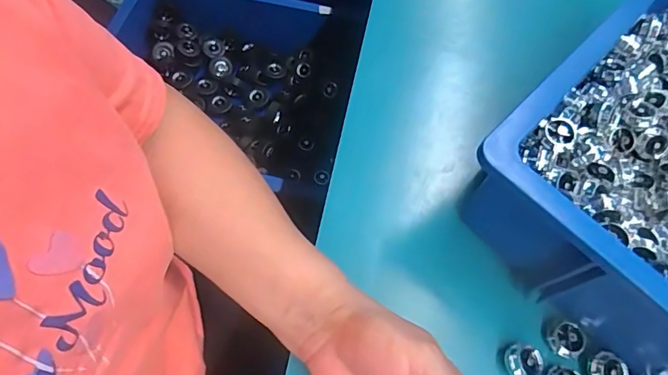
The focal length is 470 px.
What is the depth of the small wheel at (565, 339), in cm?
33.5
